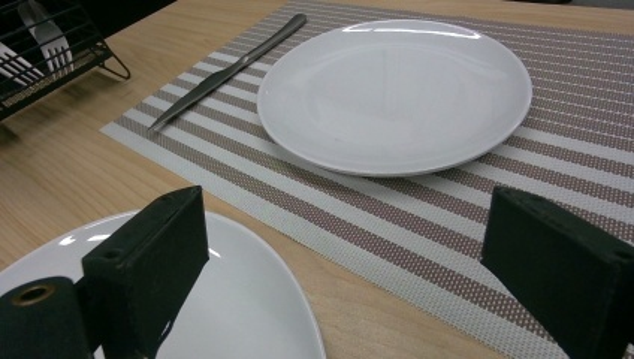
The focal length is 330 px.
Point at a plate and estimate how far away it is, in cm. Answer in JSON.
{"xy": [392, 93], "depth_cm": 26.0}
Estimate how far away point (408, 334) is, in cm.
14.8
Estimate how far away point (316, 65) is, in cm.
30.1
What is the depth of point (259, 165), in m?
0.235
